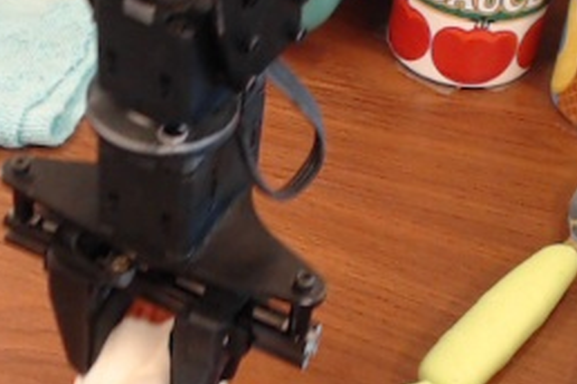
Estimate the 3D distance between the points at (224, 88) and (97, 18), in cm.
3.5
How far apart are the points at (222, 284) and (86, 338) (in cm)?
5.3
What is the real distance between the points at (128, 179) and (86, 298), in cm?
5.3
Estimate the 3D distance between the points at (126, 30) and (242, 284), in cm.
8.0
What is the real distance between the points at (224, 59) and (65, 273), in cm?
9.8
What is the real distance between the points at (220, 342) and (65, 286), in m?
0.051
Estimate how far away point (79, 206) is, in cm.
38.5
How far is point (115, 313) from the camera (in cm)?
42.7
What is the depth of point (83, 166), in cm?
39.7
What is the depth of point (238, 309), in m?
0.381
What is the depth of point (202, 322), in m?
0.380
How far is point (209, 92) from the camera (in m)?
0.337
